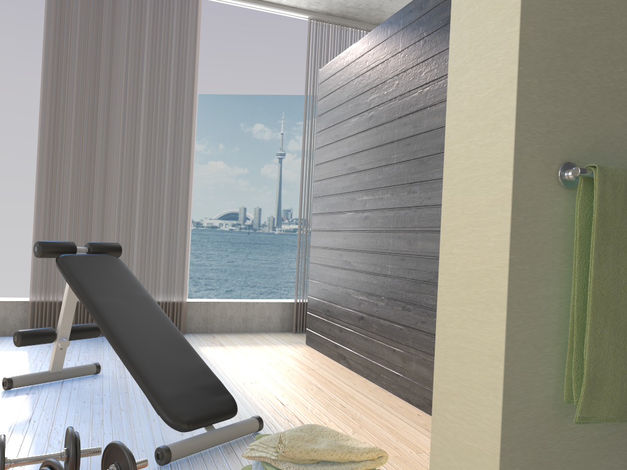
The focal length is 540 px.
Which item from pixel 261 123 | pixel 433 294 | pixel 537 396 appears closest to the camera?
pixel 537 396

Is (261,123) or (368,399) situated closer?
(368,399)

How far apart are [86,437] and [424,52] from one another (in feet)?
7.79

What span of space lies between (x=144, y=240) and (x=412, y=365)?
7.89ft

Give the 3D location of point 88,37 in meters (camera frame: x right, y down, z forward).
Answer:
(-1.68, -1.48, 4.05)

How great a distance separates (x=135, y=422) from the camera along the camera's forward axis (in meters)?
2.32

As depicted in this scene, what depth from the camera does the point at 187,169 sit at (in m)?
4.33

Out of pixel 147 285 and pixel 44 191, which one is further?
pixel 147 285

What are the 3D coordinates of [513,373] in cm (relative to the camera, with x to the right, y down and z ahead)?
(33, 23, 90)

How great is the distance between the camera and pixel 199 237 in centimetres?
3489

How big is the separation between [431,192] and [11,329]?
319 centimetres

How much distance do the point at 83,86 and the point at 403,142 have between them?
253 centimetres

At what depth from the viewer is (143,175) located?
4.20 meters

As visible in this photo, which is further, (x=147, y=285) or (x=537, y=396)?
(x=147, y=285)

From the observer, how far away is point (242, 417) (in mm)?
2447

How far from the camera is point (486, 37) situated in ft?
3.20

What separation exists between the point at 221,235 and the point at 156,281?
3077cm

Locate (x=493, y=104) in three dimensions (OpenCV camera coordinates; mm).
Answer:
(315, -227, 949)

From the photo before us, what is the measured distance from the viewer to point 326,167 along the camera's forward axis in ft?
13.1

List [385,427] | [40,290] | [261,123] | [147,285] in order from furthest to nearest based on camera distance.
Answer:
[261,123]
[147,285]
[40,290]
[385,427]

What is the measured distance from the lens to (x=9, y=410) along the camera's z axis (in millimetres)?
2386

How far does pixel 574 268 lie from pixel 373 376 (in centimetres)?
238

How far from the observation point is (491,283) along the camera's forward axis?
933 millimetres
